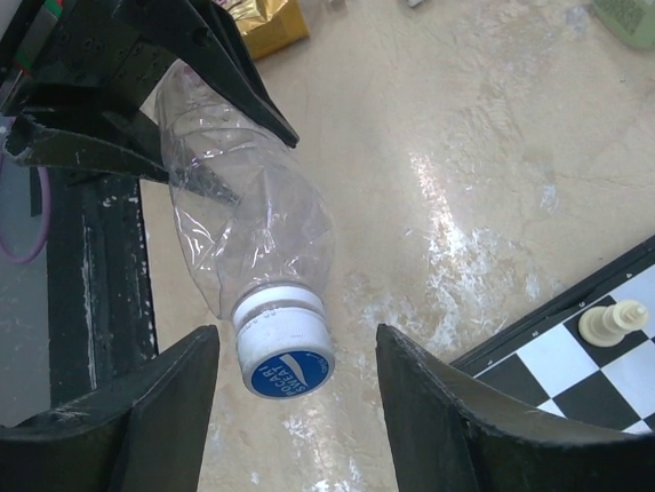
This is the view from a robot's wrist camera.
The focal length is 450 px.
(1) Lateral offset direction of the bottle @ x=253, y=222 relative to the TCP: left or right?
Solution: Left
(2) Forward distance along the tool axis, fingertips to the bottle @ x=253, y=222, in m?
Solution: Approx. 0.035 meters
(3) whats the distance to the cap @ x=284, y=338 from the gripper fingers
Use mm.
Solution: Approx. 18 millimeters
